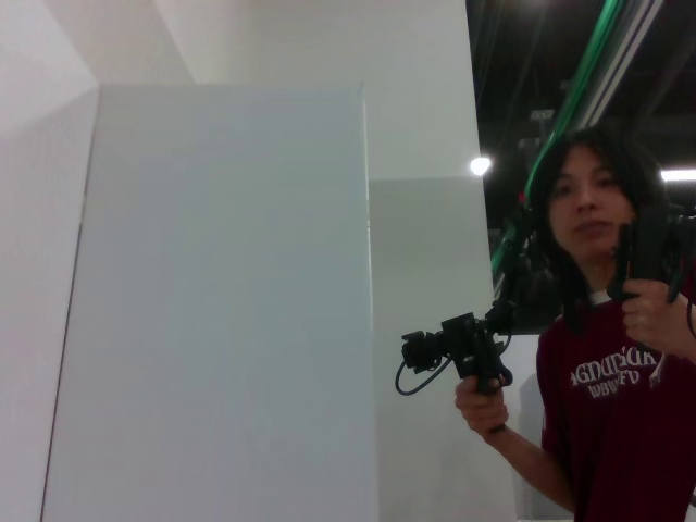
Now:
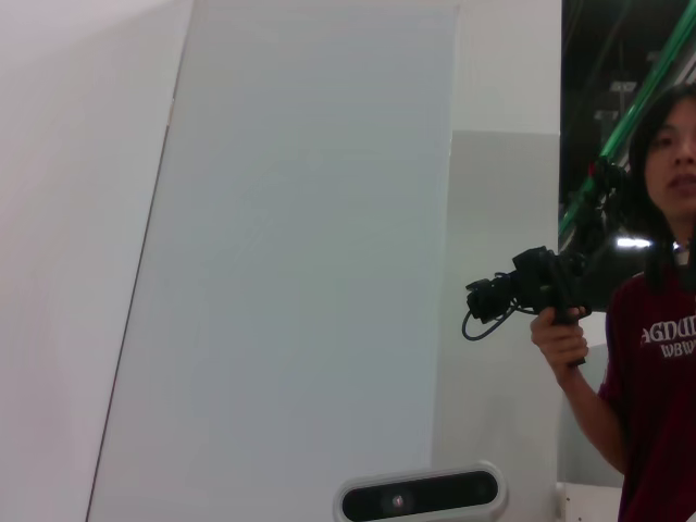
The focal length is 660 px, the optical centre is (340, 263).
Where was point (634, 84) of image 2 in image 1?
[552, 111]
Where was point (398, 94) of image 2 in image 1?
[309, 171]
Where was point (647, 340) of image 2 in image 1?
[575, 383]
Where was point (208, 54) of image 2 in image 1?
[117, 148]
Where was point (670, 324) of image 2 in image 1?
[594, 364]
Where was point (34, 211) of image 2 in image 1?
out of view
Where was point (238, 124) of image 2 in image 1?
[153, 215]
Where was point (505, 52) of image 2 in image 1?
[420, 102]
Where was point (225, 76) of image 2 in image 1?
[136, 168]
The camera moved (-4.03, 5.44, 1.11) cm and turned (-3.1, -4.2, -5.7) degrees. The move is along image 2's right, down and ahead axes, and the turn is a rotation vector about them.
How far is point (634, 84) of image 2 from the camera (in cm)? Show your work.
In image 1: (552, 111)
Lens distortion: small
Corrected for the turn = (552, 111) rotated by (3.1, 4.2, 5.7) degrees = (627, 93)
Shift in y = 93 − 84 = 9 px, too small to triangulate
Depth by eye ≈ 417.4 cm
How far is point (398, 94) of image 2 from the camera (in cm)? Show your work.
In image 1: (309, 171)
Lens distortion: small
Corrected for the turn = (309, 171) rotated by (3.1, 4.2, 5.7) degrees = (368, 134)
Shift in y = 134 − 94 = 40 px
Pixels from centre = 134 − 263 = -129 px
Depth = (focal length × move down − pixels from centre × move ahead) / shift = (660 × 5.44 − (-129) × 1.11) / 40 = (3590.4 − (-143.19)) / 40 = 3733.59 / 40 = 93.3 cm
